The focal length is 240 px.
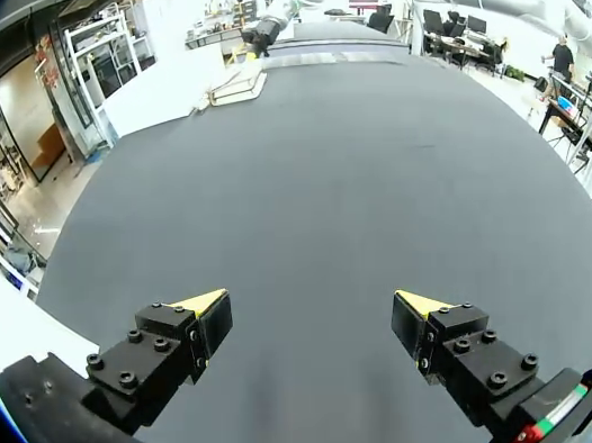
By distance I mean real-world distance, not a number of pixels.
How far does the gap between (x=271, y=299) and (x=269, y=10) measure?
2.850 feet

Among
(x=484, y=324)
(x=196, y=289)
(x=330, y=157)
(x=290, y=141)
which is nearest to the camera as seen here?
(x=484, y=324)

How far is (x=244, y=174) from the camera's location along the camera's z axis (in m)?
0.375

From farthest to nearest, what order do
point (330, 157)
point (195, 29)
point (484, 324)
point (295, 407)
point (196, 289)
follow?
point (195, 29) > point (330, 157) > point (196, 289) > point (295, 407) > point (484, 324)

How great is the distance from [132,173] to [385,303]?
55.1 centimetres

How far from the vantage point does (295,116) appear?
1.584 feet

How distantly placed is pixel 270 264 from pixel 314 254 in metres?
0.052

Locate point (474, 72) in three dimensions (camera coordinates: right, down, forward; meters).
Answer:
(2.970, -2.503, 2.557)

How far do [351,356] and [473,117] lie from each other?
60.1cm

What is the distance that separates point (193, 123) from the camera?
543mm

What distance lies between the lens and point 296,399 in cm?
17.6

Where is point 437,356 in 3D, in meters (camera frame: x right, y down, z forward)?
(0.048, 0.048, 0.062)

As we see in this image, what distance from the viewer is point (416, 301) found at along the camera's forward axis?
0.296 ft

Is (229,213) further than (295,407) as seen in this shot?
Yes

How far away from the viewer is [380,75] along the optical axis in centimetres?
62.2

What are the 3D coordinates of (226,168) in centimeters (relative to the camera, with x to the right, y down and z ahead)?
(-12.0, -9.1, 39.4)

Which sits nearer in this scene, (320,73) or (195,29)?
(320,73)

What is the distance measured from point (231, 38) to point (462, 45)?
4695mm

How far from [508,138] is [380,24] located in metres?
3.964

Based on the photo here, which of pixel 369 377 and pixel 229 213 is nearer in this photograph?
pixel 369 377

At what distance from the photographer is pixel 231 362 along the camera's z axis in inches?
8.06

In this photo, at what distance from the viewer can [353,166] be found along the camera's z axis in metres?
0.356

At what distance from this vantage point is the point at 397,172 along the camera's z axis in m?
0.338
